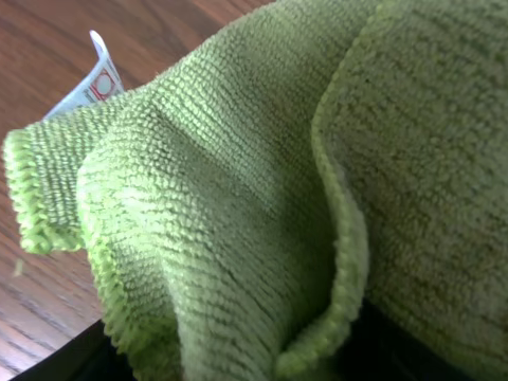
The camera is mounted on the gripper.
Vertical TCP aim correction toward the cloth at (338, 165) (wrist cam):
Up
required lateral move for the cloth at (338, 165):
Right
